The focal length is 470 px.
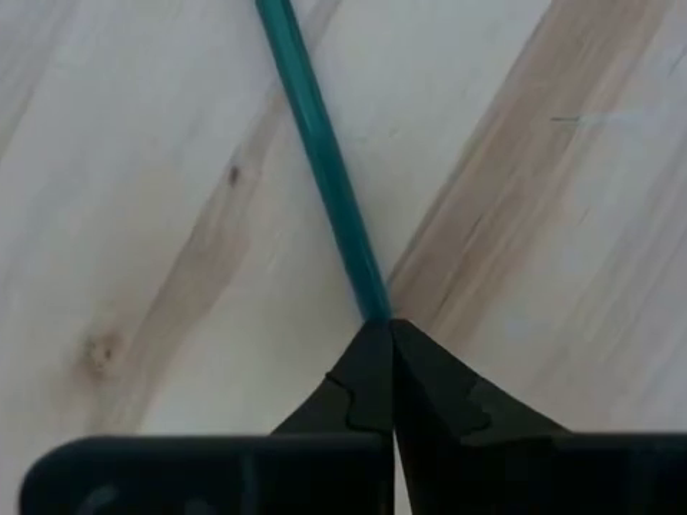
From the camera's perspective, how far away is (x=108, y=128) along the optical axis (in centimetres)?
12.1

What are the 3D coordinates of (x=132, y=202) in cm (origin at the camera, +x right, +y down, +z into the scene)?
(-5.6, -1.5, 12.4)

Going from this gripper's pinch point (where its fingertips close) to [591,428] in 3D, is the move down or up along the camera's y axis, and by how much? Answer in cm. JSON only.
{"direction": "down", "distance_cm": 3.4}

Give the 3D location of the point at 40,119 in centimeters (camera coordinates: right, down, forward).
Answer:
(-7.8, -3.6, 11.9)

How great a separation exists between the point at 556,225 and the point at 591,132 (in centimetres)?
2.9

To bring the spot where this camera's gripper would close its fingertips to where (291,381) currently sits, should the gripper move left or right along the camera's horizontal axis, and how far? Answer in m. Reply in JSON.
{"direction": "left", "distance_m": 0.026}

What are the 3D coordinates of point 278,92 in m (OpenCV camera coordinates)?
(-0.017, -0.044, 0.124)

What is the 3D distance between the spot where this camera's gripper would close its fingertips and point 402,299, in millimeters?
26

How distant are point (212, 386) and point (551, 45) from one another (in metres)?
0.136

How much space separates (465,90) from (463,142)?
0.046 feet

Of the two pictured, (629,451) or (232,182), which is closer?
(629,451)

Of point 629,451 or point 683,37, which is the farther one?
point 683,37

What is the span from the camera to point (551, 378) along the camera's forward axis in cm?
14.0

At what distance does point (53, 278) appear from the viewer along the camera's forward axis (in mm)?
124

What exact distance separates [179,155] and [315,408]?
3.39 inches

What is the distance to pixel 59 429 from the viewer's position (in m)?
0.128

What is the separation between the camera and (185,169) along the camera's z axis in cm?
12.4

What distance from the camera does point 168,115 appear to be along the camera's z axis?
12.2cm

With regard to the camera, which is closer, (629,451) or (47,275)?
(629,451)

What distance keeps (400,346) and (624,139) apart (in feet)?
0.330

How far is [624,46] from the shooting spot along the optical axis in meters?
0.132

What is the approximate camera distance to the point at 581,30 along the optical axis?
13.0cm

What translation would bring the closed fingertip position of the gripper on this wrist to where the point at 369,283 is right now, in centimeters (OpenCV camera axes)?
(-0.4, -1.3, 1.8)

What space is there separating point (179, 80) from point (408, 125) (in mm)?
62

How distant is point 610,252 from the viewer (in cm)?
13.8
